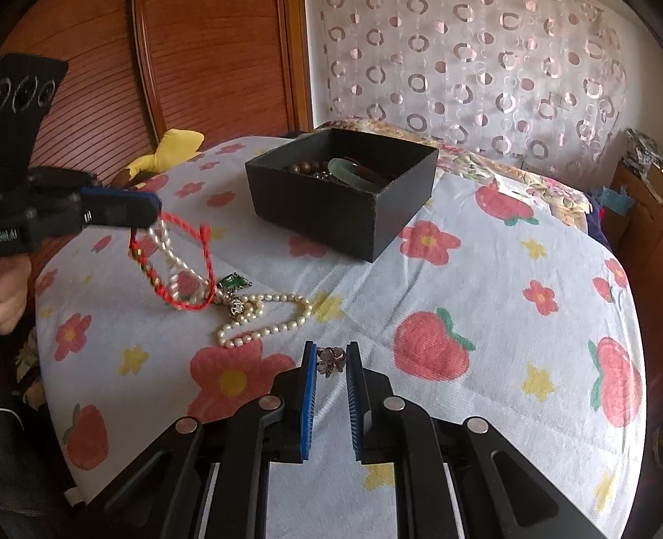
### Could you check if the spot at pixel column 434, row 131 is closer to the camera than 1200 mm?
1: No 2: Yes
1

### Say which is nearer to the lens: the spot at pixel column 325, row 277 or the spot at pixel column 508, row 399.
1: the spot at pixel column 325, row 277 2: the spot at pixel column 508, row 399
2

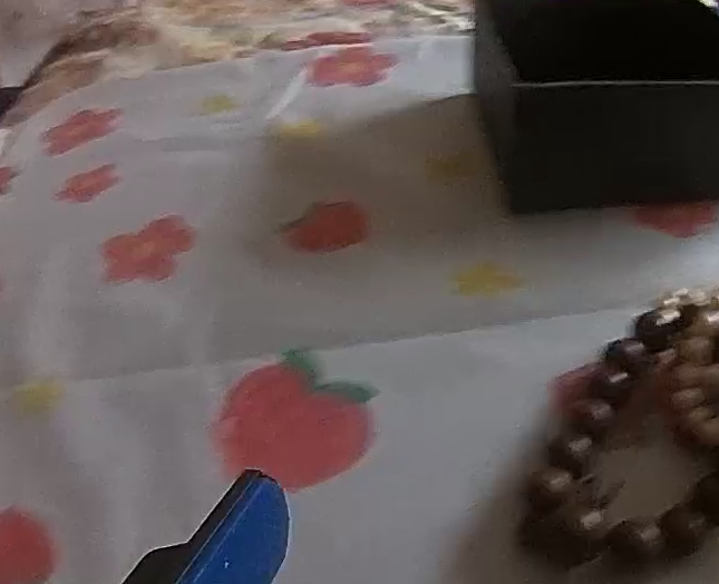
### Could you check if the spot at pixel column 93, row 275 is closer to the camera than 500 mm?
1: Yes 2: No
1

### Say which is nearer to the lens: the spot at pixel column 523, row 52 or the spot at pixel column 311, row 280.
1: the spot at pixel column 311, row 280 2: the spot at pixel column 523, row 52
1

